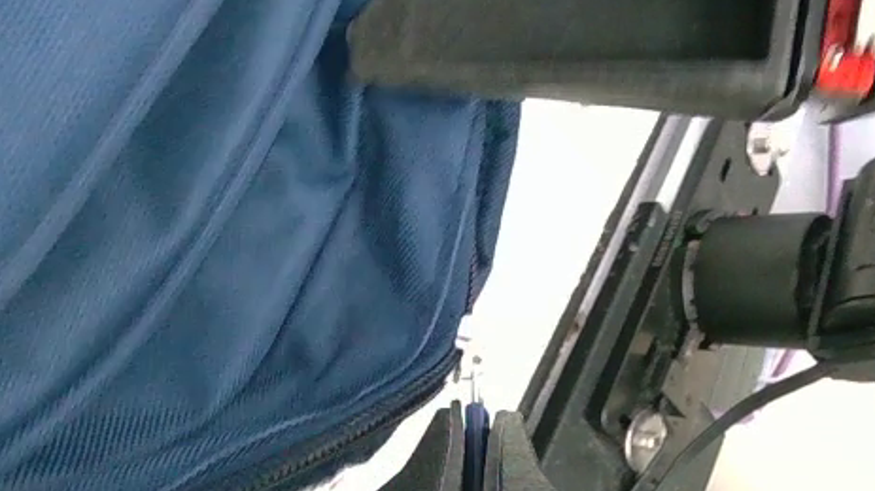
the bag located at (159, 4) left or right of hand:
left
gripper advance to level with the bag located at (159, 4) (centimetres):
3.5
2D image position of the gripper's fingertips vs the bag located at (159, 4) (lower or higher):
lower
